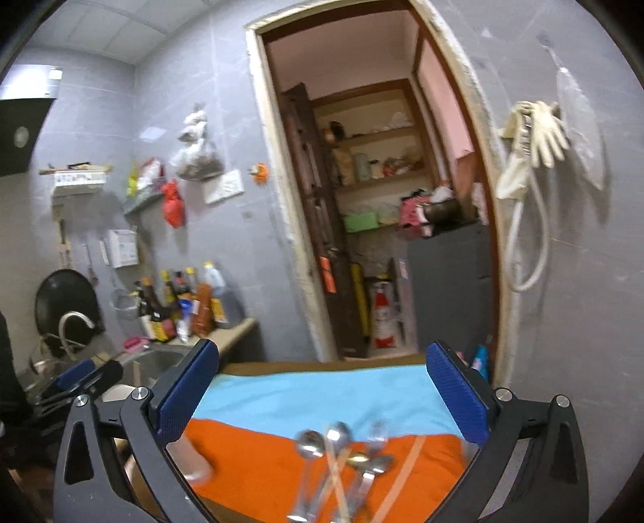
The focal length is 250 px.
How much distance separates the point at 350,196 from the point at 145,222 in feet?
5.222

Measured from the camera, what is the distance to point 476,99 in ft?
1.800

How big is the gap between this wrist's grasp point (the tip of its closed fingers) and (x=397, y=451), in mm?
261

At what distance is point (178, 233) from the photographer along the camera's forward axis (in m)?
0.924

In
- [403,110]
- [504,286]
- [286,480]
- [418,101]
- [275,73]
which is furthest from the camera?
[403,110]

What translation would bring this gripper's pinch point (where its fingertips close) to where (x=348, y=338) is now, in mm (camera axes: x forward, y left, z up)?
(1562, -203, -454)

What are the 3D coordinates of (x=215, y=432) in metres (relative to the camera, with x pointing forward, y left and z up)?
(0.331, 0.179, -0.282)

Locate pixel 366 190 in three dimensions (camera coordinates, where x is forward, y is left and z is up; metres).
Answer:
(1.997, -0.395, 0.666)

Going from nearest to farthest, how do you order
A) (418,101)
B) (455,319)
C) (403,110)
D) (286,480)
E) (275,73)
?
(286,480)
(275,73)
(455,319)
(418,101)
(403,110)

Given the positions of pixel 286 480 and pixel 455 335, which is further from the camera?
pixel 455 335

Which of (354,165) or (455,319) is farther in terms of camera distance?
(354,165)

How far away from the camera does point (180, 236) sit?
0.926 m

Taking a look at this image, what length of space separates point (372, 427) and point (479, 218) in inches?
44.02

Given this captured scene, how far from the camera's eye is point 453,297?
1.074 m

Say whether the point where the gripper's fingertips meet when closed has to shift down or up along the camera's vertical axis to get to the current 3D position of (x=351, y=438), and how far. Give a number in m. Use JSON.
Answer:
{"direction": "down", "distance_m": 0.209}

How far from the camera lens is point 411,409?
313mm

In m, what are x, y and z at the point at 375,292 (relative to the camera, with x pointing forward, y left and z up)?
(1.800, -0.414, -0.176)

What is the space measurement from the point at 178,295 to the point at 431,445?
100.6cm

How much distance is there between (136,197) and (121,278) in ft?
1.168

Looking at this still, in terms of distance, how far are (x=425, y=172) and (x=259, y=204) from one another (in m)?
1.577

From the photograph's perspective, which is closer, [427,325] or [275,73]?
[275,73]

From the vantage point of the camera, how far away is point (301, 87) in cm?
139.6

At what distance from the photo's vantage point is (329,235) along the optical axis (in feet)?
5.241

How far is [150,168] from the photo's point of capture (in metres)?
0.809

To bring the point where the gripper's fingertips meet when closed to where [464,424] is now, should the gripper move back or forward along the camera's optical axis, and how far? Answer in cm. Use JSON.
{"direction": "back", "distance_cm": 6.3}

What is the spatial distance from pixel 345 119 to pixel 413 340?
1840mm

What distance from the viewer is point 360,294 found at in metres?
1.824
